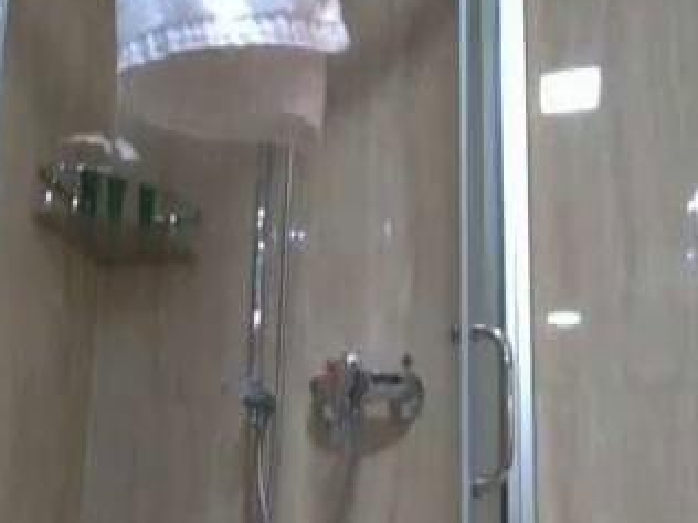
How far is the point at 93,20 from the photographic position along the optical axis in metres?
1.562

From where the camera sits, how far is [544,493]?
1158 mm

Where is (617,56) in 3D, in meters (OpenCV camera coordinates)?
(0.489, -0.277, 1.317)

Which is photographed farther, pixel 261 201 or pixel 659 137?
pixel 261 201

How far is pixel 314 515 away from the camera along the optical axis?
1.283 metres

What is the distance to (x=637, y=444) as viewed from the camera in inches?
45.18

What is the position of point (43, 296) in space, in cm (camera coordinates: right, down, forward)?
(-56.8, 5.2, 137.9)

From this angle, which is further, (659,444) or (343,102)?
(343,102)

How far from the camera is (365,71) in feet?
4.867

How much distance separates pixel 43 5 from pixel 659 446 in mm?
1246

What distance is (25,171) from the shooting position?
4.453 feet

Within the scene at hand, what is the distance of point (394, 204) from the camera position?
4.601 feet

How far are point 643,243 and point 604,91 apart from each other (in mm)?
229

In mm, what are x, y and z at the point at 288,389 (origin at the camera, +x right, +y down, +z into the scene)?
(-112, 183, 1366)

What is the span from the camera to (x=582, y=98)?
1.317 m

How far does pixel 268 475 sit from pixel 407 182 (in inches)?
19.51

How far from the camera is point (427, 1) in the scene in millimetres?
1486

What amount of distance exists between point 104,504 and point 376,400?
571mm

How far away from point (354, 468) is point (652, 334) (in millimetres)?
546

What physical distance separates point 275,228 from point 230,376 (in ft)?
0.776
